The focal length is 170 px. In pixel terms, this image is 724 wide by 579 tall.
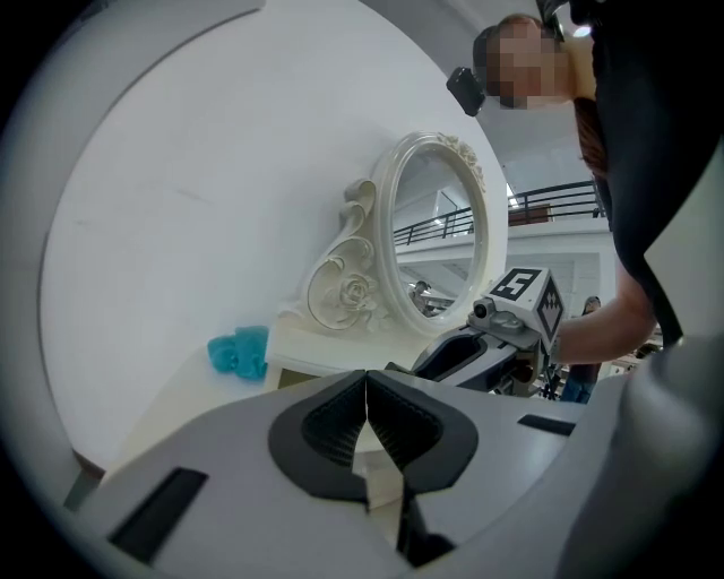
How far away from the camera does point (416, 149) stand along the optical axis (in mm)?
379

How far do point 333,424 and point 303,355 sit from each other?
0.460 feet

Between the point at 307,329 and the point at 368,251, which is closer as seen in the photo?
the point at 307,329

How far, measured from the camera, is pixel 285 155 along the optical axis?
0.935 feet

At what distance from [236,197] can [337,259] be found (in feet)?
0.748

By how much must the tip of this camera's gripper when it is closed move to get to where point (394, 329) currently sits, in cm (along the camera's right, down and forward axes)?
(6.3, 4.2, 27.9)

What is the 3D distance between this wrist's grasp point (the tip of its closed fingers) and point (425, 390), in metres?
0.044

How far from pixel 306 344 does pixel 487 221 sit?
2.460 ft

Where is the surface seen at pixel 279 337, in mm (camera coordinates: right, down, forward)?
(-120, 69, 224)

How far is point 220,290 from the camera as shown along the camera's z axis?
24.8cm

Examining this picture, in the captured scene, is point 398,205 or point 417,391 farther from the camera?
point 398,205

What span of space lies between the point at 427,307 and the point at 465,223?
0.399 m

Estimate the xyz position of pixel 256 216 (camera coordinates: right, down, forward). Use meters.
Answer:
(-0.200, -0.135, 0.273)

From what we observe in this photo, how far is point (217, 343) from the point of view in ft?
0.733

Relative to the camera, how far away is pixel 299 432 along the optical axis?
45 millimetres

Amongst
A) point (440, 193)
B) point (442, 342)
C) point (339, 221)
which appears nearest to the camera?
point (442, 342)

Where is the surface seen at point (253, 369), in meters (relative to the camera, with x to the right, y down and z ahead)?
(-0.163, 0.119, 0.215)

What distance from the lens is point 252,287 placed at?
0.277m

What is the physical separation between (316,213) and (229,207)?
16.9cm

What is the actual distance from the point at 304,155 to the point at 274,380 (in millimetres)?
422

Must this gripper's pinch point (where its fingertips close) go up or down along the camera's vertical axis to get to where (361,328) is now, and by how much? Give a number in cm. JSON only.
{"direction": "down", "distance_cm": 2.9}

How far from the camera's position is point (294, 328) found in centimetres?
28.2

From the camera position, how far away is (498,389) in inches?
5.86

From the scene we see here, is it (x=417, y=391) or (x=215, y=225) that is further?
(x=215, y=225)

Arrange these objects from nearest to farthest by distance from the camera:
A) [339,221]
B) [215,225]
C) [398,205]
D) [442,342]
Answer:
[442,342] → [215,225] → [339,221] → [398,205]

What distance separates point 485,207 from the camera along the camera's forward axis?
1.830 ft

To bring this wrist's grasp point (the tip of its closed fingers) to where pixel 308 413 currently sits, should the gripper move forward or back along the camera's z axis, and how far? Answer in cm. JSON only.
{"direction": "back", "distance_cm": 5.4}
